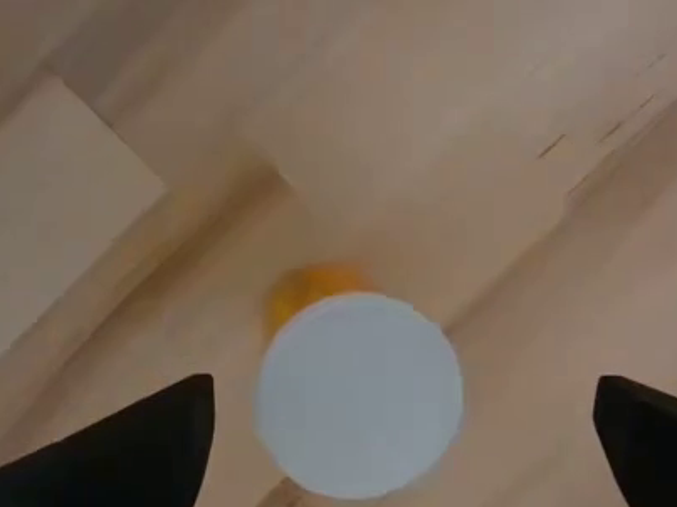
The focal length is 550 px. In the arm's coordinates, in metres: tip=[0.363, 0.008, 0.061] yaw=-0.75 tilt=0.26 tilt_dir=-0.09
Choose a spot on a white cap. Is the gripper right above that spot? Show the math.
White cap: at (362, 388)
Spot straight below the gripper: (406, 395)
Error right in the image ~ -0.010 m
Error up in the image ~ 0.002 m
Image right, in the arm's axes = (cos(yaw), sin(yaw)) = (cos(-0.75), sin(-0.75)) = (0.732, -0.682)
Image up, in the arm's axes = (-sin(yaw), cos(yaw)) = (0.682, 0.732)
Move = error right * image right + error up * image up = -0.010 * (0.732, -0.682) + 0.002 * (0.682, 0.732) = (-0.006, 0.008) m
Goal = tip + move = (0.363, 0.008) + (-0.006, 0.008) = (0.357, 0.016) m
Length of the move = sqrt((-0.006)**2 + 0.008**2) = 0.010 m
Lined up (within 0.02 m)? 0.010 < 0.02, so yes
